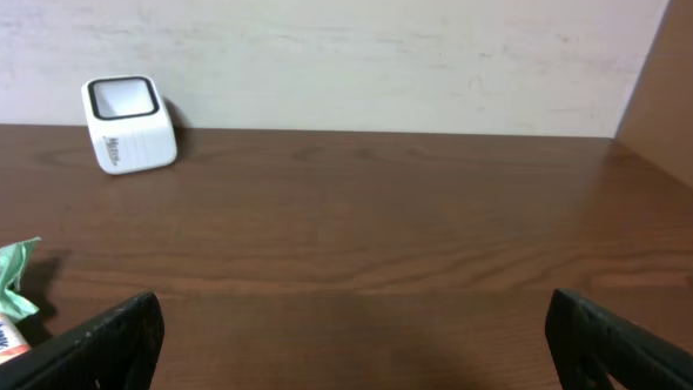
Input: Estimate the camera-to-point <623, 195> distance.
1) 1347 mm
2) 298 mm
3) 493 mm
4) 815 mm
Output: 3
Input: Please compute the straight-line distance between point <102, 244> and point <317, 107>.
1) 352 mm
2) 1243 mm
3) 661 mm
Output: 1
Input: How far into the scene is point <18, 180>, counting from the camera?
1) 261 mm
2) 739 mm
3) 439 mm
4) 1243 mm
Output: 3
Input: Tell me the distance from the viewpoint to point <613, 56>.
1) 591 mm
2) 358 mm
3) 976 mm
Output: 1
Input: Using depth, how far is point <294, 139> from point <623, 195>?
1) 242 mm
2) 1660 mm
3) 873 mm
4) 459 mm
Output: 4
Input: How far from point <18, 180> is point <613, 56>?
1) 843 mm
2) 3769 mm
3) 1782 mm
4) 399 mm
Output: 1
